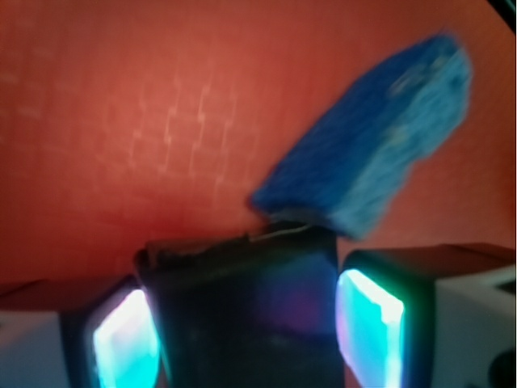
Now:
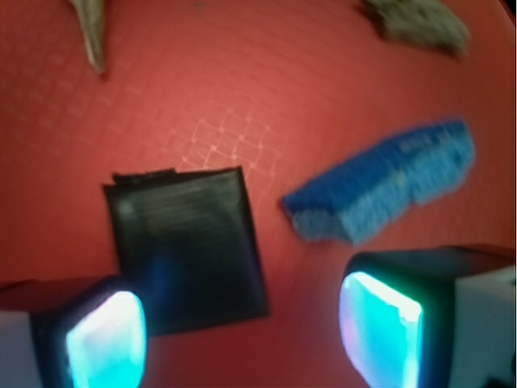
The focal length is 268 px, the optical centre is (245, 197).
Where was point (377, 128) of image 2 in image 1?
[348, 62]
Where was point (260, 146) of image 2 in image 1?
[201, 118]
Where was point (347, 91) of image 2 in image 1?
[301, 21]
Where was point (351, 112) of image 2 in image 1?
[312, 48]
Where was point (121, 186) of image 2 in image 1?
moved
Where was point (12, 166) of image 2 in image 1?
out of view
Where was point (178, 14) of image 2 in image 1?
out of view
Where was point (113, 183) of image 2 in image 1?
moved
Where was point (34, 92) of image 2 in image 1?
out of view
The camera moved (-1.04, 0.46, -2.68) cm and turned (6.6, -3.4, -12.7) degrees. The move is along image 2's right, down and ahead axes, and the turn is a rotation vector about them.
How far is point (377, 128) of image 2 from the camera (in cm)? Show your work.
In image 1: (348, 62)
Lens distortion: small
Without the rotation = (348, 62) rotated by (-6.6, 3.4, 12.7) degrees = (385, 122)
Disparity in x = 385 - 377 = 8 px, too small to triangulate
Depth by eye ~ 12.1 cm
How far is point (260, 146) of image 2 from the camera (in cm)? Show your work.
In image 1: (201, 118)
Lens distortion: small
Without the rotation = (201, 118) rotated by (-6.6, 3.4, 12.7) degrees = (233, 145)
Disparity in x = 233 - 260 = -27 px
Pixels from centre = 233 - 245 = -12 px
Depth = (focal length * move right - pixels from centre * move ahead) / disparity = (268 * (-1.04) - (-12) * (-2.68)) / (-27) = (-278.72 - 32.16) / (-27) = -310.88 / (-27) = 11.5 cm
